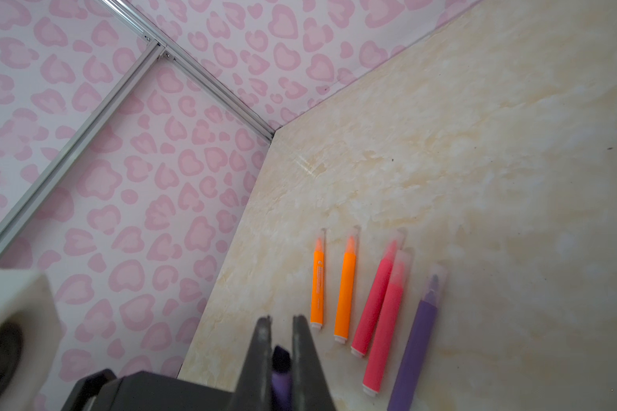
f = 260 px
[request] If you covered the right half of this photo with your hand, would most of the purple pen located at (415, 351) still be visible?
[reply] no
[request] If you swept your eyes up from the bottom edge of the picture, which of the orange pen located at (350, 255) or the purple pen located at (415, 351) would you come to first?
[reply] the purple pen
